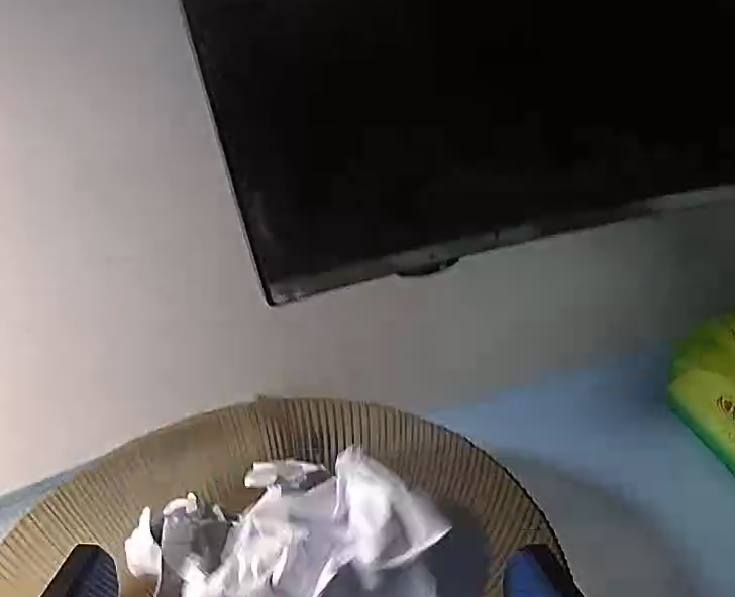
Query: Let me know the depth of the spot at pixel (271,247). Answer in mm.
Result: 217 mm
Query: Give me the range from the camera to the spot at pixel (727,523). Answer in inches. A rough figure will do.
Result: 11 in
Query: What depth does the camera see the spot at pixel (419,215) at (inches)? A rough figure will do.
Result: 9 in
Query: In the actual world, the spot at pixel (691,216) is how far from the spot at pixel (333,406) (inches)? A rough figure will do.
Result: 11 in
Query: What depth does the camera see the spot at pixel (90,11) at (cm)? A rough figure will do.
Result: 25 cm
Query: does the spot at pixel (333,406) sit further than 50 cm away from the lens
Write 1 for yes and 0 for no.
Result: 0
